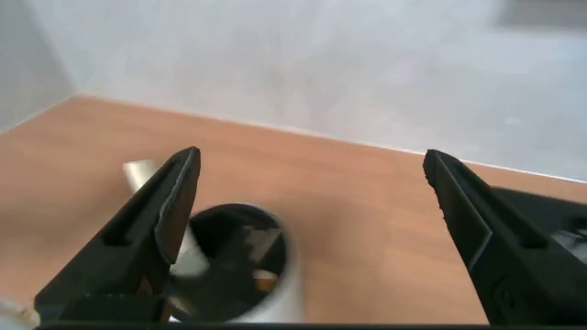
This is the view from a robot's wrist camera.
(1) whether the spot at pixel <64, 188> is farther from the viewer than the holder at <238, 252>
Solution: yes
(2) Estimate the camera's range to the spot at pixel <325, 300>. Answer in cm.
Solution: 49.1 cm
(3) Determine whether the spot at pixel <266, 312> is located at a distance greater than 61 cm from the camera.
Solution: no
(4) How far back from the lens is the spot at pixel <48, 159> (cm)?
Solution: 87.1 cm
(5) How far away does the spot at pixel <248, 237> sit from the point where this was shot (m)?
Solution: 0.356 m
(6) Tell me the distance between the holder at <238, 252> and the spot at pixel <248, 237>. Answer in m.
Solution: 0.022 m
